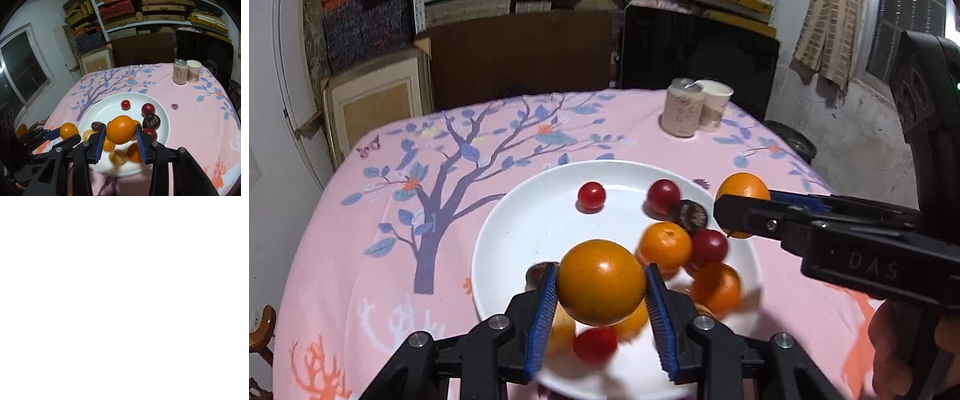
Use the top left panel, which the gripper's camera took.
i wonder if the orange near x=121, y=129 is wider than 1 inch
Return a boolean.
True
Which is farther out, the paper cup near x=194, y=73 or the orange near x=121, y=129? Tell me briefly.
That's the paper cup.
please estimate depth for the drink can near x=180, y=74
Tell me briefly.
It's roughly 11.5 inches from the lens.
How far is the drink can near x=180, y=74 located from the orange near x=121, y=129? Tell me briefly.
Roughly 12.8 inches.
